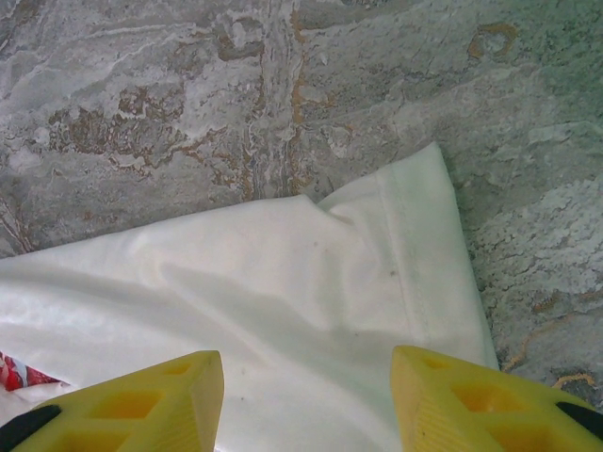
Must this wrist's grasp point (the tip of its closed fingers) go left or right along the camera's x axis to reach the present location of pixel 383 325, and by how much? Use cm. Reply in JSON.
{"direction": "right", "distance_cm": 2.9}

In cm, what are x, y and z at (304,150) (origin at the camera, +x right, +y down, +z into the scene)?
(0.1, -3.3, 16.0)

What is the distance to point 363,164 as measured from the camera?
149 millimetres

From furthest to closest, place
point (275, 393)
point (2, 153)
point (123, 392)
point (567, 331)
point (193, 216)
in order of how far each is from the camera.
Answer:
point (2, 153) → point (193, 216) → point (275, 393) → point (567, 331) → point (123, 392)

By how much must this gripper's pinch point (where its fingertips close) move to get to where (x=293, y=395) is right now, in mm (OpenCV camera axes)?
(-5, 35, 59)

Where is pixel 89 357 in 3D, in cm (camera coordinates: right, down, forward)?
(-13.1, 8.0, 22.3)

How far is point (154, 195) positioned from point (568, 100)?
19.0cm

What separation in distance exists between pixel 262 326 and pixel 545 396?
0.12 meters

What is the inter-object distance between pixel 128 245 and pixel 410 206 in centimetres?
15.6

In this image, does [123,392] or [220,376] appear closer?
[123,392]

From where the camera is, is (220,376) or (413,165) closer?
(220,376)

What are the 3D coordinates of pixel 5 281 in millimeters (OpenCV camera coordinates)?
(-208, 38, 255)

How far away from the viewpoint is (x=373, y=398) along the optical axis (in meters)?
0.14

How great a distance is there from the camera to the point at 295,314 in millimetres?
156

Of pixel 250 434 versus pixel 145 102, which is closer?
pixel 250 434

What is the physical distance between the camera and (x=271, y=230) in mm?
165

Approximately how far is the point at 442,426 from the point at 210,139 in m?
0.16

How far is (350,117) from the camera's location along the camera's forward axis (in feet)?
0.49

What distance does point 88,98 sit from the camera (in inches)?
8.57

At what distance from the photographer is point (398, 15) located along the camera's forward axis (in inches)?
5.28

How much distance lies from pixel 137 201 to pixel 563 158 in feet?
0.67

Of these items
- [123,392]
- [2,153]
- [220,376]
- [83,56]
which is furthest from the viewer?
[2,153]

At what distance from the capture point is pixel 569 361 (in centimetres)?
12.6

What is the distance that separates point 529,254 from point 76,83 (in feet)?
0.83

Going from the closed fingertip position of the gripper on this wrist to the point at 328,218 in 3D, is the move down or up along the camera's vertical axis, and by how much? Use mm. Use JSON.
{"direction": "up", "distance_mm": 38}

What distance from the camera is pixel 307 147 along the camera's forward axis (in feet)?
0.52

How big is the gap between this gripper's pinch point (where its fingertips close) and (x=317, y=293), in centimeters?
5.7
